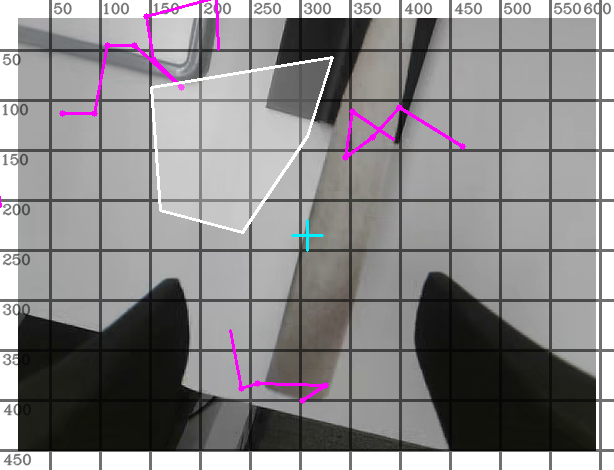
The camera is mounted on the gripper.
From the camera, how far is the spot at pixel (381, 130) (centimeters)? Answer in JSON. {"answer_cm": 12}
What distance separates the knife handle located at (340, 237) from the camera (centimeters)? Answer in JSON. {"answer_cm": 13}
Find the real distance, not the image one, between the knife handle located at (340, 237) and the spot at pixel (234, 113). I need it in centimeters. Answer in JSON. {"answer_cm": 16}
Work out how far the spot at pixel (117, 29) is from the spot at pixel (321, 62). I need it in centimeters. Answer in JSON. {"answer_cm": 11}
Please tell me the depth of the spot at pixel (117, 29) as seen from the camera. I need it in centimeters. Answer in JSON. {"answer_cm": 24}
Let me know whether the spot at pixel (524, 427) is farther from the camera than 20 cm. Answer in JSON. {"answer": false}
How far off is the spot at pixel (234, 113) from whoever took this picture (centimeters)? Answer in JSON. {"answer_cm": 26}
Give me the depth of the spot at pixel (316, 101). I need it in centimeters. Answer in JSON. {"answer_cm": 25}
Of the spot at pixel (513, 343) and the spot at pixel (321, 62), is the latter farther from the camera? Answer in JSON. {"answer": true}
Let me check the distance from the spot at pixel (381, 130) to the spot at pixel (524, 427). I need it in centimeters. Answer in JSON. {"answer_cm": 8}
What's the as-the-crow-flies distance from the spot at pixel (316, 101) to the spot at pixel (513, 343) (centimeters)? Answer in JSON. {"answer_cm": 19}
